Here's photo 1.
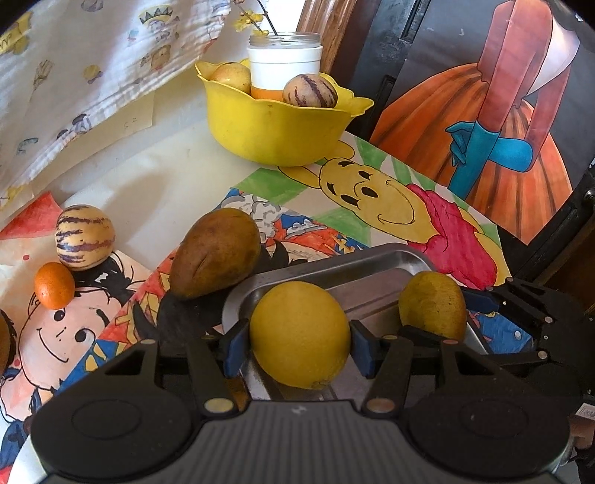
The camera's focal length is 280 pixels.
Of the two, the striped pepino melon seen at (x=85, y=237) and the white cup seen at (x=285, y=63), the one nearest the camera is the striped pepino melon.
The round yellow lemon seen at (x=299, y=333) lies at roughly 126 millimetres from the camera.
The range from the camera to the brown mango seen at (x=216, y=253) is 164 millimetres.
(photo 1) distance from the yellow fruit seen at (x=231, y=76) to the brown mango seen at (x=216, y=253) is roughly 227 millimetres
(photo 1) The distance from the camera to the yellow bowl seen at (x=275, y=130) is 255 millimetres.
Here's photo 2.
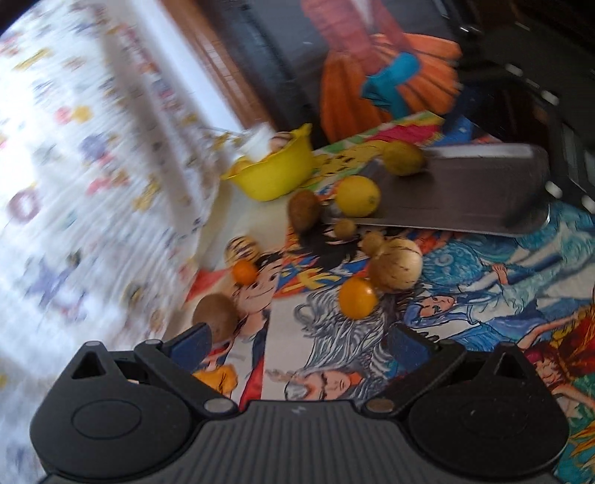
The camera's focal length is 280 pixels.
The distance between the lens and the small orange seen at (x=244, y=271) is 353 millimetres.
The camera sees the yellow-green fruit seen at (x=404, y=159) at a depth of 349 millimetres.
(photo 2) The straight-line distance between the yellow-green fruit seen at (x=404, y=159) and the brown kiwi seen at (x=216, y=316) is 317 millimetres.
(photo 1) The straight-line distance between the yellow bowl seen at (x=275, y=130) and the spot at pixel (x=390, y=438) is 269 millimetres.
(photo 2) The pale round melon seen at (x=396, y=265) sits 206 millimetres from the camera.
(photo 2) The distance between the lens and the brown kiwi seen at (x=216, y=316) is 279 millimetres.
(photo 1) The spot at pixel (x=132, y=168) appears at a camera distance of 255 millimetres.
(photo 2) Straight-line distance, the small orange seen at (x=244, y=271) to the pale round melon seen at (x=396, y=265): 208 millimetres.
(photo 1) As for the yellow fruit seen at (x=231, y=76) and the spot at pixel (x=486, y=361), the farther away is the yellow fruit seen at (x=231, y=76).
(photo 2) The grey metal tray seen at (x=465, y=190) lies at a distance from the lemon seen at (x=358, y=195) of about 136 millimetres.
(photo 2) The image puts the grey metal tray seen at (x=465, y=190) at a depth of 284 millimetres.
